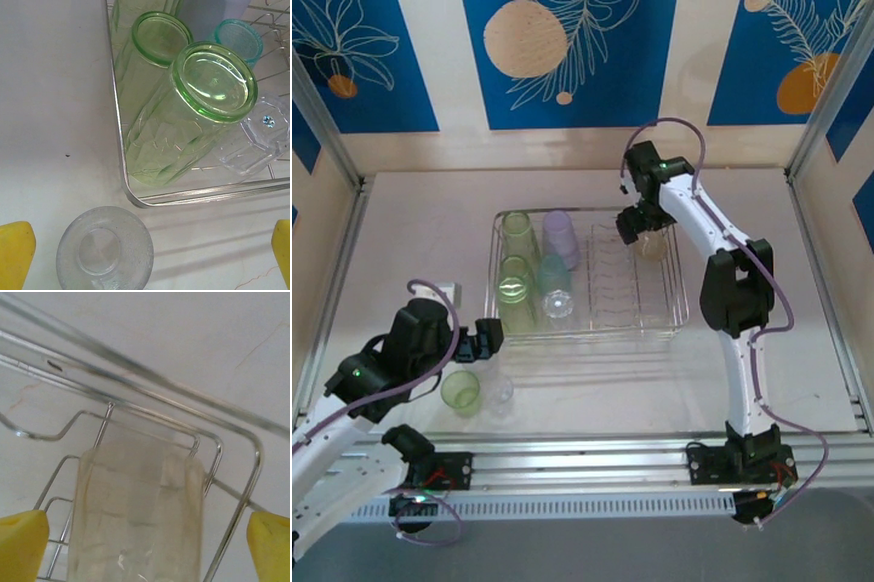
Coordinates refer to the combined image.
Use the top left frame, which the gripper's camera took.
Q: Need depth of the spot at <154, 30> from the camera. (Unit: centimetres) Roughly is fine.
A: 22 cm
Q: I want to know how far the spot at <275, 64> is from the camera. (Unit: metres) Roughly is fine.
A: 0.42 m
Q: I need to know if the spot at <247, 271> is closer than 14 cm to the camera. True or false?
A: false
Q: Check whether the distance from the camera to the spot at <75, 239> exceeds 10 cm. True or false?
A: true
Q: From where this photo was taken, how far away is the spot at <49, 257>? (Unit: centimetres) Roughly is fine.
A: 24 cm
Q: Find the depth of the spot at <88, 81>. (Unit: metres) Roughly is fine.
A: 0.31 m
